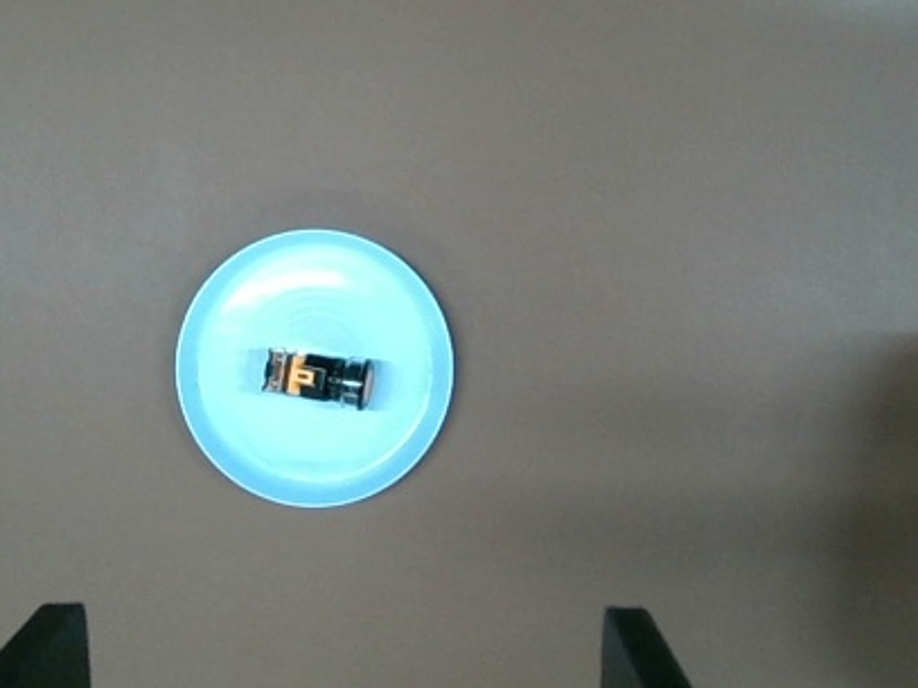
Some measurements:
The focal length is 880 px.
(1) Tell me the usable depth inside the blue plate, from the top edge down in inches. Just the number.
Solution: 0.4
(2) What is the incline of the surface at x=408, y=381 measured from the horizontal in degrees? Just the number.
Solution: 6
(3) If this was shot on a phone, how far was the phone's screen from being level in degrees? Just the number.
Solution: 2
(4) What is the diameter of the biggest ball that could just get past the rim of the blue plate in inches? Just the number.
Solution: 6.8
